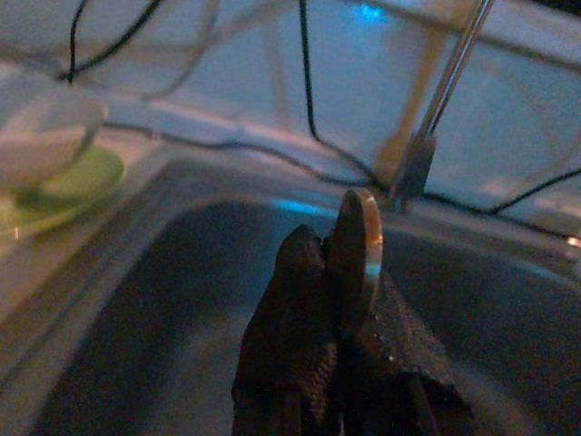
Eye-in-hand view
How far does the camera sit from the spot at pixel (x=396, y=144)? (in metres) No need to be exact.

about 0.43m

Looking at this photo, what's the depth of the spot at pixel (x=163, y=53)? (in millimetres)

about 392mm

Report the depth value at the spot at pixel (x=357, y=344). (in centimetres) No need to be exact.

about 6cm

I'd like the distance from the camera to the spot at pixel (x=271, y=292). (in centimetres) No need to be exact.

about 7cm

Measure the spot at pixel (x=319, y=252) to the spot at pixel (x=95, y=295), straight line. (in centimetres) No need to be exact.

about 18cm

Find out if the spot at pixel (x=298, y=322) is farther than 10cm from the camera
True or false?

false

